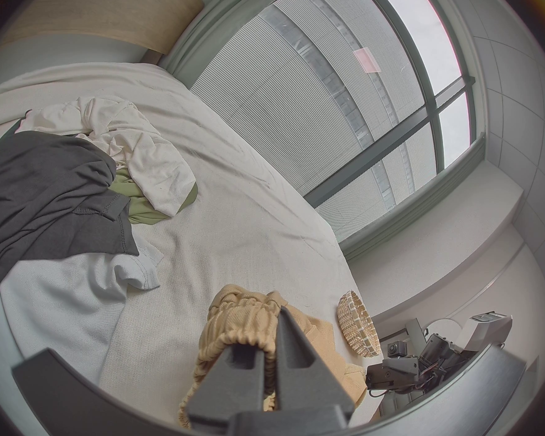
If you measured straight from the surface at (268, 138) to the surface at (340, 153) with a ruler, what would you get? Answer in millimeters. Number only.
638
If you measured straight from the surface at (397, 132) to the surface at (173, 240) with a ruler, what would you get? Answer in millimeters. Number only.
1775
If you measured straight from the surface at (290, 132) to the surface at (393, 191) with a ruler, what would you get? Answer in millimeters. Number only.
1269
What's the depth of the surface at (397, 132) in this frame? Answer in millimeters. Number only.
1138
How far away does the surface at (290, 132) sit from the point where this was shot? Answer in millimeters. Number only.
1143
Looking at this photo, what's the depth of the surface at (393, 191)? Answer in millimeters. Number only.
1490
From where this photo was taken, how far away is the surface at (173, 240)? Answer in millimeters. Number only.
229
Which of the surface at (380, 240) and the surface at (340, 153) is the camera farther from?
surface at (380, 240)
